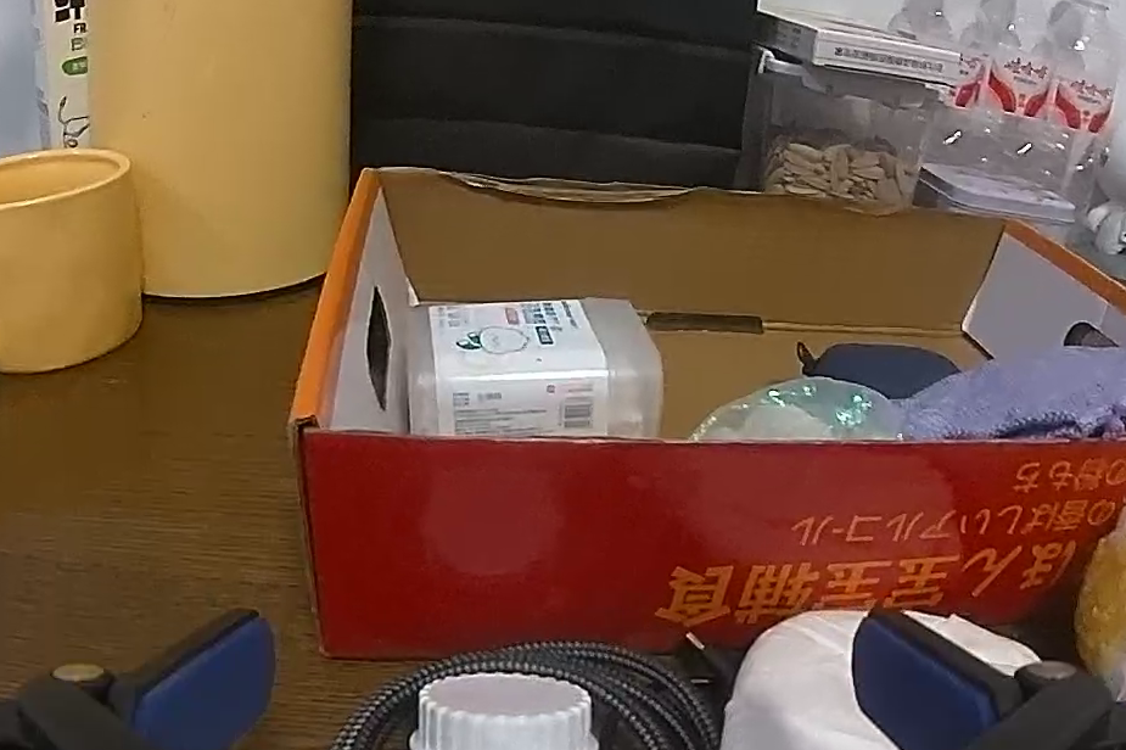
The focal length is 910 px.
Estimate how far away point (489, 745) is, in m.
0.172
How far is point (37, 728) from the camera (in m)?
0.077
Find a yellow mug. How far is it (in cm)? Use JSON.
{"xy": [33, 258], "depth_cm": 31.6}
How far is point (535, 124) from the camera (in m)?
0.525
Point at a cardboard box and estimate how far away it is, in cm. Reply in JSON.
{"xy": [446, 544], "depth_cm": 20.4}
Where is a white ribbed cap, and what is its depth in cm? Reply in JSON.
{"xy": [499, 737], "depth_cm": 17.3}
